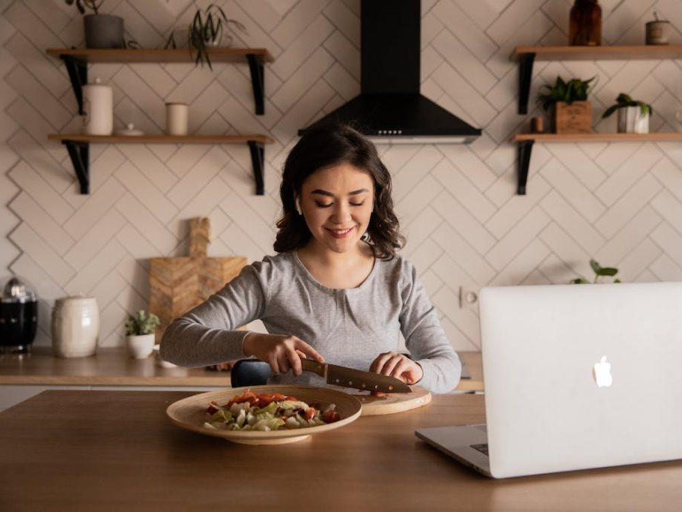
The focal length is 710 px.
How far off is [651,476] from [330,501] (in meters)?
0.46

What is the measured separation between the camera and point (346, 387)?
58.7 inches

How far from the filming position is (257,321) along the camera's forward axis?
2.97m

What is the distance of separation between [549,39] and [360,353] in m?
1.71

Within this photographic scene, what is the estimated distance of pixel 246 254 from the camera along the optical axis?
299 cm

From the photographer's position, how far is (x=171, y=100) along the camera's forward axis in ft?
9.75

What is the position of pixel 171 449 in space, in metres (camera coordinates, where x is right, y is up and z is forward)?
(-0.26, -0.30, 1.11)

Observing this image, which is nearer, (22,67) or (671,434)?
(671,434)

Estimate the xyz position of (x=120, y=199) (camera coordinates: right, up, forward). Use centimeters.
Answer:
(-92, 23, 300)

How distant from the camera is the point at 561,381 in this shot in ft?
3.24

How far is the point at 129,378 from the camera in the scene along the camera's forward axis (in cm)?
245

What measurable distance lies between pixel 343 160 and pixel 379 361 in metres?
0.55

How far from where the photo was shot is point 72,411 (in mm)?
1352

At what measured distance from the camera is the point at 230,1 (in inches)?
115

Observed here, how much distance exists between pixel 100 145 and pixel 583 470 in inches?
99.0

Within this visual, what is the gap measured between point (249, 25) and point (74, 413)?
2.03 m

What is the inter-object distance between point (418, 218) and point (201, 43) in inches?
43.2

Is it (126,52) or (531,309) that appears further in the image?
(126,52)

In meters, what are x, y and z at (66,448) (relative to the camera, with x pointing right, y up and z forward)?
(-0.42, -0.30, 1.11)

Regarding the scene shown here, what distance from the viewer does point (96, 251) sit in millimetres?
3019

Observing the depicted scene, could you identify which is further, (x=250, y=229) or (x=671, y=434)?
(x=250, y=229)
